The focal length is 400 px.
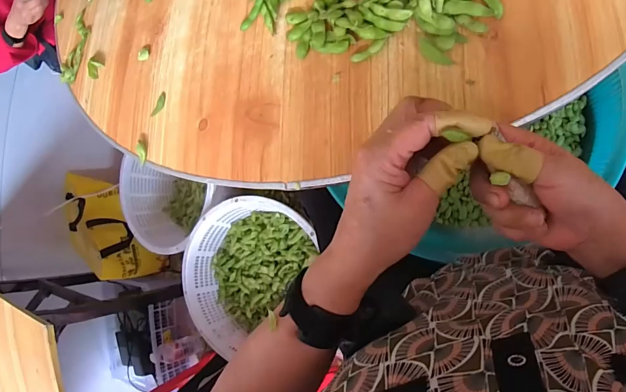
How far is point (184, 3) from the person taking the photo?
1.482ft

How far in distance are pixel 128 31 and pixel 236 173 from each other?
29.2 centimetres

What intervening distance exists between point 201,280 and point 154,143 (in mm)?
671

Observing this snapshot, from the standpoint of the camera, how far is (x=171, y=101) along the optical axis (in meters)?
0.44

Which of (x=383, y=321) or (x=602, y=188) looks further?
(x=383, y=321)

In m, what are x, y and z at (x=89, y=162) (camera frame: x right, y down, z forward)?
(-0.783, -0.091, 1.238)

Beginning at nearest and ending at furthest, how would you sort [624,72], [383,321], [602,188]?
[602,188] → [383,321] → [624,72]

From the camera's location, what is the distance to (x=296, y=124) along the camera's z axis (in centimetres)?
37.5

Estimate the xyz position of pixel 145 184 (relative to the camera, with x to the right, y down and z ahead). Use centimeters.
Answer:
(-55.5, -2.4, 124.7)

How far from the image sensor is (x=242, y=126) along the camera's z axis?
0.40m

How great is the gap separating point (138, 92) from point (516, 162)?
17.25 inches

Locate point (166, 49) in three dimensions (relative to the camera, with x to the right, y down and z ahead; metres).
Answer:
(-0.188, -0.175, 0.455)

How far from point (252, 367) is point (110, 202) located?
1069 mm

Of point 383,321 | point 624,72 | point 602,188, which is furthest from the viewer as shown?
point 624,72

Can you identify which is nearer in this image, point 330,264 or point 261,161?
point 330,264

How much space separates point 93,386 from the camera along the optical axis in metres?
1.09

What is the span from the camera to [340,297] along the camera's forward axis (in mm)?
275

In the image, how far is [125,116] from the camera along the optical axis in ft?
1.56

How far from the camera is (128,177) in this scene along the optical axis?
1.19m

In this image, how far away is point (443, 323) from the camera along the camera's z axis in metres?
0.27

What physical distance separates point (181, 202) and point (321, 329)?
110.1 centimetres

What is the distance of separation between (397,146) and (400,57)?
0.13m
